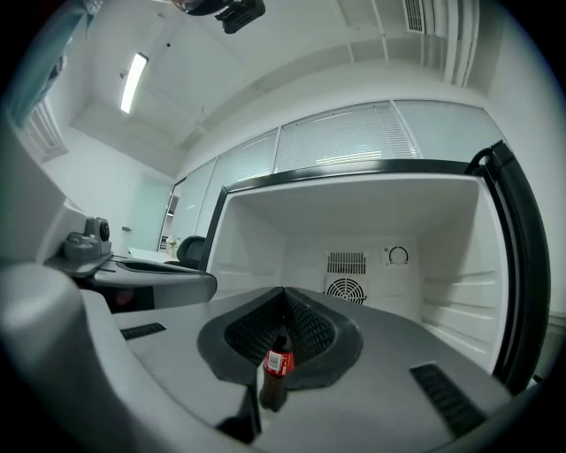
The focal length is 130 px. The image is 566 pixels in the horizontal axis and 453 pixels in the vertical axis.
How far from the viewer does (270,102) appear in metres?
1.502

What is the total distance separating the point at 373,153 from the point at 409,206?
0.836 m

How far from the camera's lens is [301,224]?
26.1 cm

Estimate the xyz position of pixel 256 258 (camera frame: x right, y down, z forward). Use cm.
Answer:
(-6.0, 7.4, 26.2)

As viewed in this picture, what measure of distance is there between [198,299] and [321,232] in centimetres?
25.7

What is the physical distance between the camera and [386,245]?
10.43 inches

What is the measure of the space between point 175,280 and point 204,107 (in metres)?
3.054

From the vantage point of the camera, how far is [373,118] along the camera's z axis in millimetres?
777

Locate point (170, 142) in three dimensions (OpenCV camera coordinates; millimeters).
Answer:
(-2858, -1968, 2411)

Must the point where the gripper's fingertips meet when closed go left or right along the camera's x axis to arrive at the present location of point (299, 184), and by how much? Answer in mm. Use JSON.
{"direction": "right", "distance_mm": 24}

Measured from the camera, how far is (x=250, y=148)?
54.61 inches

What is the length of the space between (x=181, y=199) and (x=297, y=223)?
2660 millimetres

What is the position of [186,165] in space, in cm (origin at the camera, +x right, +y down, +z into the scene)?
(-226.1, -130.3, 250.0)

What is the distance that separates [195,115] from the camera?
6.188ft

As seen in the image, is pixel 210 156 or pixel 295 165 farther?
pixel 210 156

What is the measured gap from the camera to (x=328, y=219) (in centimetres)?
22.6

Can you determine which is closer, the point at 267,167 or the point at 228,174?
the point at 267,167

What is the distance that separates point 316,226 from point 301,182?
0.120 m

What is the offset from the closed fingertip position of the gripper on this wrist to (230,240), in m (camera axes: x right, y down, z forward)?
(-0.082, -0.024, 0.100)

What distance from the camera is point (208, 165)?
6.071ft

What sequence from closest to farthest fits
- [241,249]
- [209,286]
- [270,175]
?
[209,286], [270,175], [241,249]

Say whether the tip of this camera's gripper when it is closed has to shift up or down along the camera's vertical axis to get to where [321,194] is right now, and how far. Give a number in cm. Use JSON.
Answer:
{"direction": "up", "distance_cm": 8.9}

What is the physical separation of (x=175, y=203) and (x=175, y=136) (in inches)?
62.96

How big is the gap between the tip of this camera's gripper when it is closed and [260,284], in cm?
19.1

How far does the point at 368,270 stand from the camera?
26.7 cm

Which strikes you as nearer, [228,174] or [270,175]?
[270,175]

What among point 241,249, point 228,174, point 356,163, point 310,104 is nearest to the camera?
point 356,163
